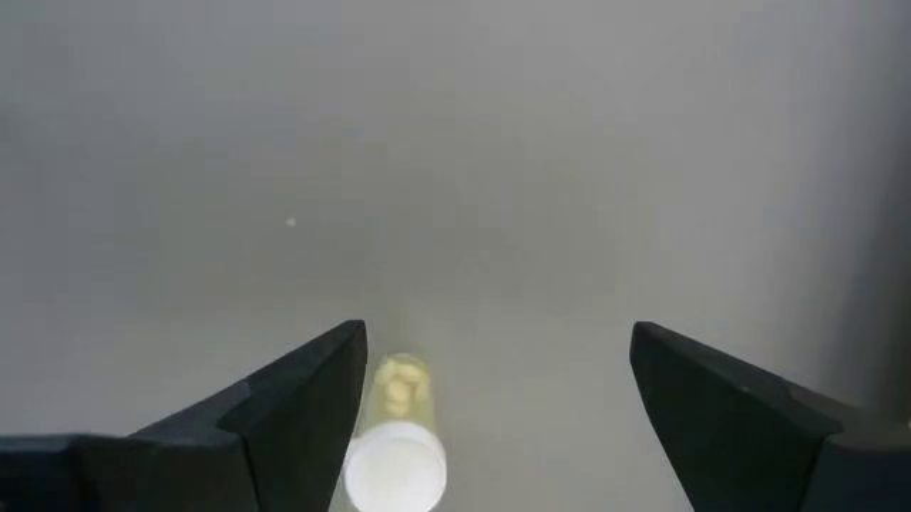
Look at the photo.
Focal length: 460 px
Input: How far left or right should I steer the arm to line up with the white cap? In centimeters, please.
Output: 2.6 cm to the left
Input: in the cam frame, jaws up or down toward the white cap
Output: down
